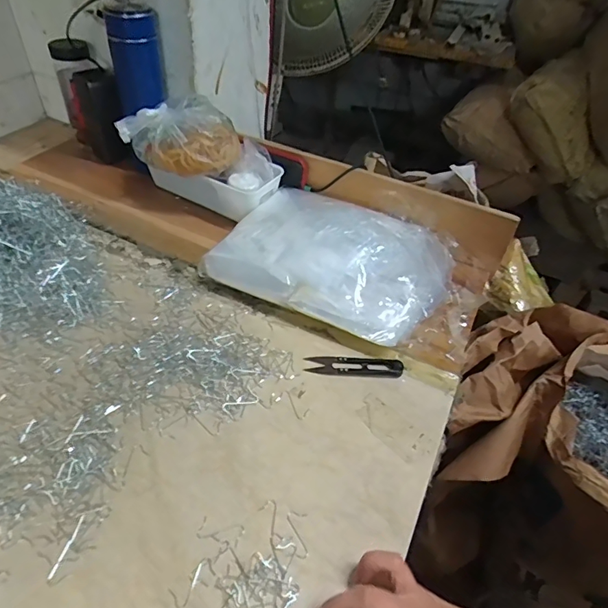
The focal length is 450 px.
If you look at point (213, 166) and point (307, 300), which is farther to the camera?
point (213, 166)

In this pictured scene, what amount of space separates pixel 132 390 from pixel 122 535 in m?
0.13

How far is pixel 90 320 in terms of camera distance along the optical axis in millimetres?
490

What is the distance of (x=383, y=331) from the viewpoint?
18.89 inches

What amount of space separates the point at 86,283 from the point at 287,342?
0.770ft

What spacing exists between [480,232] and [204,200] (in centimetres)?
37.9

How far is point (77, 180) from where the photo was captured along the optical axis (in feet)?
2.23

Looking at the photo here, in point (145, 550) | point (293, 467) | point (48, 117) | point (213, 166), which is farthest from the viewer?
point (48, 117)

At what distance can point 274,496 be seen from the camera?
0.38 meters

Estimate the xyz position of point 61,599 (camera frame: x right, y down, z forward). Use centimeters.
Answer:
(-17.0, 20.7, 31.4)

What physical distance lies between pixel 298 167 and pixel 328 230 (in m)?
0.14

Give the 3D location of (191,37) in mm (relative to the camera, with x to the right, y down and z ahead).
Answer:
(-151, -359, 602)

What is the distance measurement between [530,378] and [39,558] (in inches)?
22.54

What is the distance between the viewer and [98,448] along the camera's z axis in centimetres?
39.0

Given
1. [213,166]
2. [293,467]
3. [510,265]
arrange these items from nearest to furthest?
1. [293,467]
2. [213,166]
3. [510,265]

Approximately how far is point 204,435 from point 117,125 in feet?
1.35

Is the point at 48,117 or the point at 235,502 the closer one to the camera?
the point at 235,502

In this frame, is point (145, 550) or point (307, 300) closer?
point (145, 550)

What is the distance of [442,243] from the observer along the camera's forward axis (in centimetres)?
57.1

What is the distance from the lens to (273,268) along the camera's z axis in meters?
0.52

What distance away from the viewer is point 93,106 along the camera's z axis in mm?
668

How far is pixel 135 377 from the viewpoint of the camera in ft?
1.46

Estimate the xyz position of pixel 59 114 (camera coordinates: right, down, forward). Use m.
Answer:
(-0.443, -0.344, 0.810)
